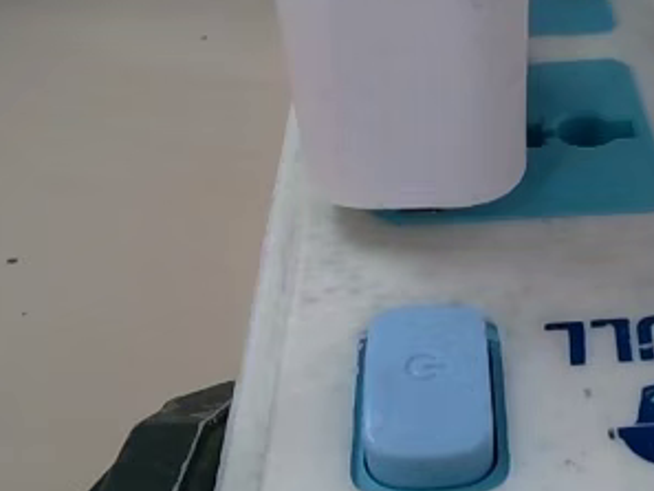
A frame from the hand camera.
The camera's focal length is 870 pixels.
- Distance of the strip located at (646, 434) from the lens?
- That's 7 centimetres.
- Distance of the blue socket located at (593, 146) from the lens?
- That's 10 centimetres.
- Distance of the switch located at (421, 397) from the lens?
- That's 7 centimetres.
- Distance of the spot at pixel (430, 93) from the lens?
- That's 8 centimetres.
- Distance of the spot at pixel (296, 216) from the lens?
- That's 9 centimetres.
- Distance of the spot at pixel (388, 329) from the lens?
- That's 8 centimetres.
